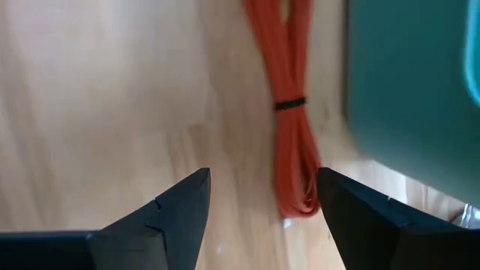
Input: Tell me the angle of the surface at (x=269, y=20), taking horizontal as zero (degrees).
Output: 14
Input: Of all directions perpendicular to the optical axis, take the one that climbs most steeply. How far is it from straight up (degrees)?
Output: 71
